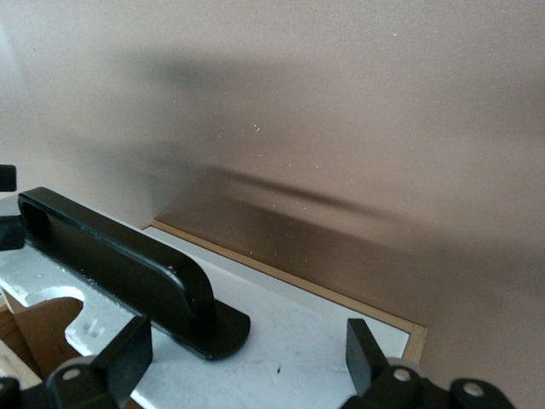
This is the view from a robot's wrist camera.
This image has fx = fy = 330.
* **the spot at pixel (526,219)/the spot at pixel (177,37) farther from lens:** the spot at pixel (177,37)
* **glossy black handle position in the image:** (118,265)
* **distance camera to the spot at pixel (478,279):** 22.2 cm
